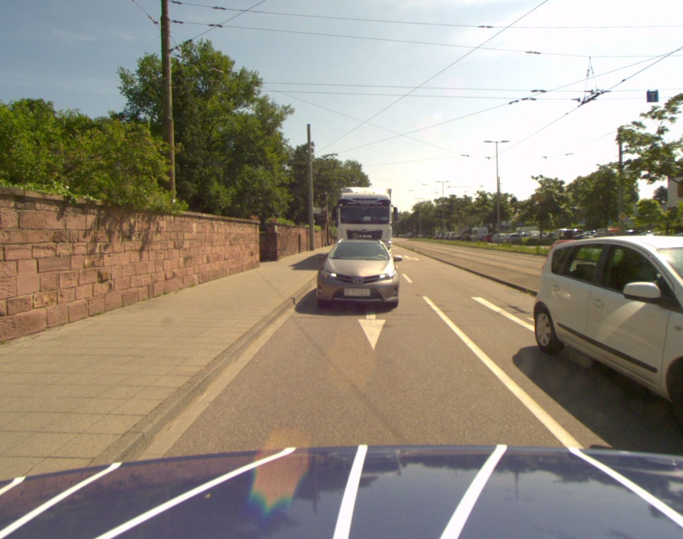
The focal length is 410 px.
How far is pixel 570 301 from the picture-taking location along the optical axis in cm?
456

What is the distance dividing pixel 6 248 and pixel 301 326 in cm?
439

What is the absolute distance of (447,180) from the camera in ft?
217

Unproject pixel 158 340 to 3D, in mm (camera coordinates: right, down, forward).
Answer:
(-2650, 1011, 6254)

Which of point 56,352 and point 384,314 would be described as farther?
point 384,314

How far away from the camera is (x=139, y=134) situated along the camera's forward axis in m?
7.89

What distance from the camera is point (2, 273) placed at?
5450mm

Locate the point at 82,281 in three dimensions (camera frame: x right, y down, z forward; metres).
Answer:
(-4.15, 0.17, 6.90)

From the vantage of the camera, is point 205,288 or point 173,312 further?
point 205,288

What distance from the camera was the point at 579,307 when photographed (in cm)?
439

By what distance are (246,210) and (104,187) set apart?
30.6 metres

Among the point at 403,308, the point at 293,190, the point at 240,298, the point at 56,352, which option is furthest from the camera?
the point at 293,190

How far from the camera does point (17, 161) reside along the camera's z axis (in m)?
7.47

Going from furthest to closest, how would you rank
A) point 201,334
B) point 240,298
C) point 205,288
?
1. point 205,288
2. point 240,298
3. point 201,334

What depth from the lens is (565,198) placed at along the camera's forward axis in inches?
1862

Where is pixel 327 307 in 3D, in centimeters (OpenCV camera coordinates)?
(-26, 73, 830)

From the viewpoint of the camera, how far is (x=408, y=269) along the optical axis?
19.5 m

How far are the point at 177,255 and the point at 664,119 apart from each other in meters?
30.4

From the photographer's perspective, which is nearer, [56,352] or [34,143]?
[56,352]

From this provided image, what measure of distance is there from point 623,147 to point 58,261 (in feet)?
133

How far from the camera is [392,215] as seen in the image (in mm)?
18015

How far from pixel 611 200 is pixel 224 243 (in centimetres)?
4852

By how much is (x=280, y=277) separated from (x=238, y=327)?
7.39m
